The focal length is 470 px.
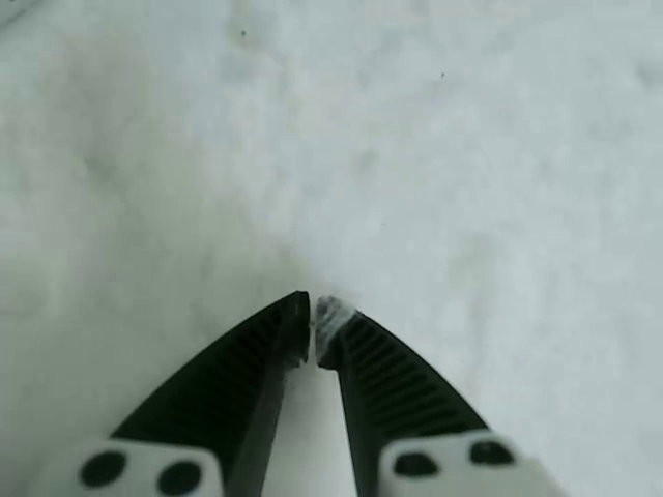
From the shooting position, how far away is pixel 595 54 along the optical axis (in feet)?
0.466

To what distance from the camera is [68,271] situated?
0.137 meters

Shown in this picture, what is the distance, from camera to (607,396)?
5.20 inches

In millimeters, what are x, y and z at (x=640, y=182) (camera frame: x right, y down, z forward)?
(88, -19, 138)

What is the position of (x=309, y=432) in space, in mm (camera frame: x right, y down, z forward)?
(-9, 52, 132)

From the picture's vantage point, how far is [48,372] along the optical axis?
134 millimetres

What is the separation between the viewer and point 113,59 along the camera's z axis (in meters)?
0.143

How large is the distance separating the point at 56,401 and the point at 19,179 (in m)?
0.066

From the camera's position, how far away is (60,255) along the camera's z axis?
5.42 inches

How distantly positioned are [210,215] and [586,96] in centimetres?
11.8

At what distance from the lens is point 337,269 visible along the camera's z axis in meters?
0.136

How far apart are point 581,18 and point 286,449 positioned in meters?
0.156

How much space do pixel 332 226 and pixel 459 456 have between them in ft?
0.251

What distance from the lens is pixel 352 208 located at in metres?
0.138

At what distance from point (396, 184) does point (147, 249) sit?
7.6cm

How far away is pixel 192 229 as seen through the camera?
13.8 centimetres

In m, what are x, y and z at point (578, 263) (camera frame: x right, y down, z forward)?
(0.069, 0.004, 0.136)
